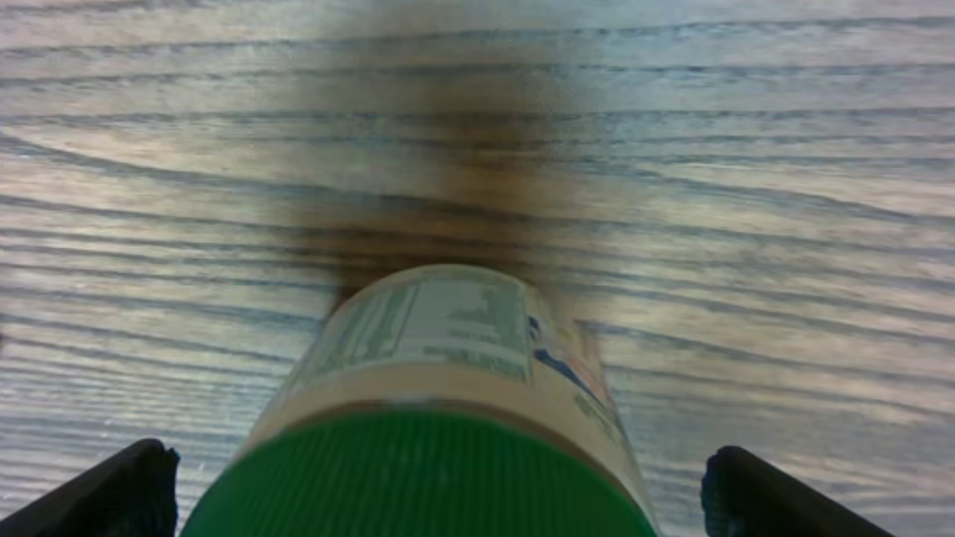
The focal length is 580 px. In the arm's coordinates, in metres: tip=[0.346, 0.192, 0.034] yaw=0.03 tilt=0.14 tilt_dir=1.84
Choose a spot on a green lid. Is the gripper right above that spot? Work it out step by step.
Green lid: at (407, 496)
Where the gripper would land: (461, 361)
Error right in the image ≈ -0.003 m
Error up in the image ≈ 0.023 m (as if seen from straight overhead; perspective puts the point's pixel below the landing spot)
Image right, in the arm's axes = (cos(yaw), sin(yaw)) = (cos(0.03), sin(0.03)) = (1.000, 0.030)
Image up, in the arm's axes = (-sin(yaw), cos(yaw)) = (-0.030, 1.000)
Move = error right × image right + error up × image up = -0.003 × (1.000, 0.030) + 0.023 × (-0.030, 1.000) = (-0.004, 0.023) m
New position = tip + move = (0.346, 0.192) + (-0.004, 0.023) = (0.342, 0.215) m
Distance to move = √((-0.004)² + 0.023²) = 0.023 m
Lined up (within 0.02 m)? 0.023 ≥ 0.02, so no
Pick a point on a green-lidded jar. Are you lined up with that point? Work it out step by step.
Green-lidded jar: at (434, 468)
Where the gripper would land: (461, 361)
Error right in the image ≈ -0.001 m
Error up in the image ≈ 0.024 m (as if seen from straight overhead; perspective puts the point's pixel below the landing spot)
Image right, in the arm's axes = (cos(yaw), sin(yaw)) = (cos(0.03), sin(0.03)) = (1.000, 0.030)
Image up, in the arm's axes = (-sin(yaw), cos(yaw)) = (-0.030, 1.000)
Move = error right × image right + error up × image up = -0.001 × (1.000, 0.030) + 0.024 × (-0.030, 1.000) = (-0.002, 0.024) m
New position = tip + move = (0.346, 0.192) + (-0.002, 0.024) = (0.344, 0.216) m
Distance to move = √((-0.002)² + 0.024²) = 0.024 m
Lined up (within 0.02 m)? 0.024 ≥ 0.02, so no
